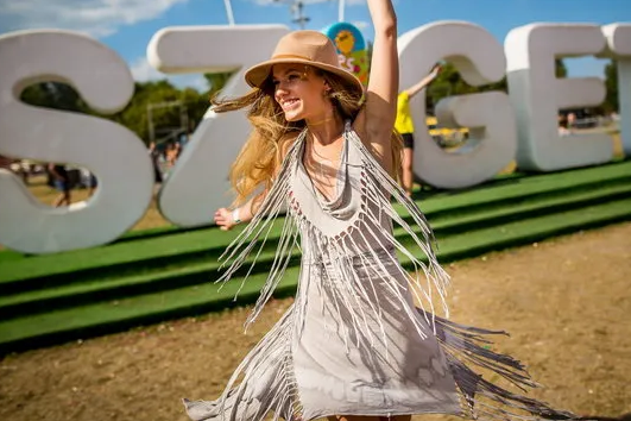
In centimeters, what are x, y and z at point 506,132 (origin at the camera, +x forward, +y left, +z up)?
(888, -346, 141)

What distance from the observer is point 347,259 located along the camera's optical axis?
62.7 inches

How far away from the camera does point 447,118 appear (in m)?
8.45

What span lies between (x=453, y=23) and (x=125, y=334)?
708 cm

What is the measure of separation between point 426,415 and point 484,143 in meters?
6.66

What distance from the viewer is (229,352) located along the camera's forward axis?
3.91 m

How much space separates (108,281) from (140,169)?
182cm

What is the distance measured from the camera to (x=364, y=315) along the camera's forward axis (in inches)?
61.1

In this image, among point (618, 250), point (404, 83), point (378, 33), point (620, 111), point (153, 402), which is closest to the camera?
point (378, 33)

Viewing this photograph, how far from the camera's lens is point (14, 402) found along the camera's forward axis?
11.3 feet

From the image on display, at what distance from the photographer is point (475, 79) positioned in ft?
28.8

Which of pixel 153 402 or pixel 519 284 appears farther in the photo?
pixel 519 284

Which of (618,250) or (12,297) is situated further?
(618,250)

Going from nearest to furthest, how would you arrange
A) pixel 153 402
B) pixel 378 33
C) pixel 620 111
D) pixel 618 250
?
pixel 378 33 → pixel 153 402 → pixel 618 250 → pixel 620 111

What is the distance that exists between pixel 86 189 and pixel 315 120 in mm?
22473

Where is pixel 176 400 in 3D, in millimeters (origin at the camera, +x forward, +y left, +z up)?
(3285, 920, -1251)

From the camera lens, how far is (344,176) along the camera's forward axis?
158 centimetres

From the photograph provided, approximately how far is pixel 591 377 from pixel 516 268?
2367 mm

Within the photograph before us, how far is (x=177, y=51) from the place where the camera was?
6412 mm

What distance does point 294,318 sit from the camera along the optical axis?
180 centimetres

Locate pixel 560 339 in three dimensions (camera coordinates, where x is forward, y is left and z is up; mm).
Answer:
(3666, -1803, -948)

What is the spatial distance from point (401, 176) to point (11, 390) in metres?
3.42

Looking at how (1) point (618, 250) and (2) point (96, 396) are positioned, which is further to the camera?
(1) point (618, 250)
